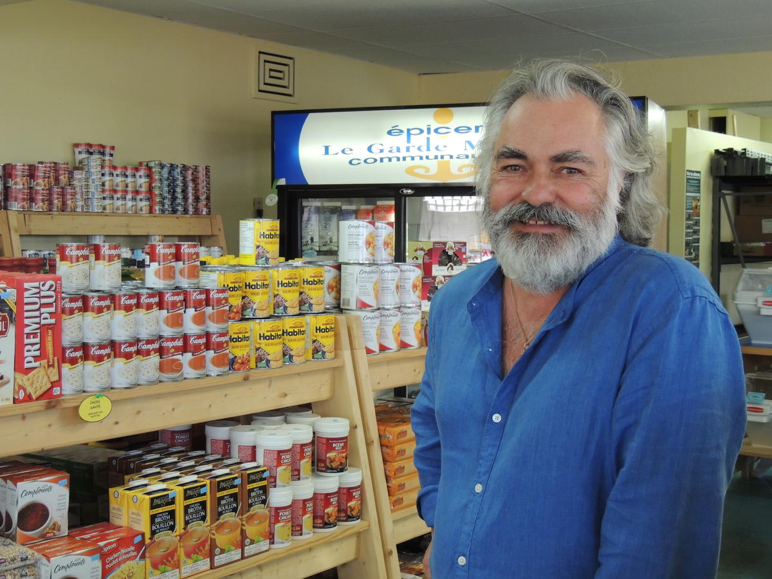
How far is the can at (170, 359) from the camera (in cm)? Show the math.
Endpoints: (171, 336), (171, 381)
Actual span: about 9.9 cm
Span in the image = 381 - 336 = 45 px
Focal length: about 1110 px
Depth = focal length * actual span / span in the image = 1110 * 9.9 / 45 = 244.2 cm
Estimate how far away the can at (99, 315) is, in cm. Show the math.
Endpoints: (98, 292), (96, 344)
Actual span: about 10.7 cm
Span in the image = sqrt((98 - 96)^2 + (344 - 292)^2) = 52 px
Depth = focal length * actual span / span in the image = 1110 * 10.7 / 52 = 228.4 cm
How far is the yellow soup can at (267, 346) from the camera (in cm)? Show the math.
Endpoints: (267, 319), (268, 368)
Actual span: about 12.1 cm
Span in the image = sqrt((268 - 267)^2 + (368 - 319)^2) = 49 px
Depth = focal length * actual span / span in the image = 1110 * 12.1 / 49 = 274.1 cm
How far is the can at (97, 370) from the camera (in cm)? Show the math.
Endpoints: (98, 343), (96, 392)
Actual span: about 10.0 cm
Span in the image = sqrt((98 - 96)^2 + (392 - 343)^2) = 49 px
Depth = focal length * actual span / span in the image = 1110 * 10.0 / 49 = 226.5 cm
